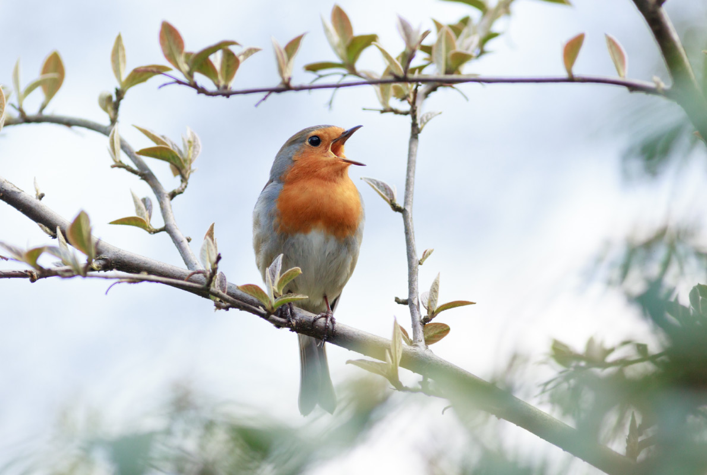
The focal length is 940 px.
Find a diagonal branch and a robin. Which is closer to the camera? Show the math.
Diagonal branch: at (142, 170), depth ≈ 38.1 cm
Robin: at (312, 237), depth ≈ 49.6 cm
Depths: 38.1 < 49.6
Closer: diagonal branch
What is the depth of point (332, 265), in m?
0.509
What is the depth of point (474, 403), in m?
0.213
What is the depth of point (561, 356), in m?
0.216
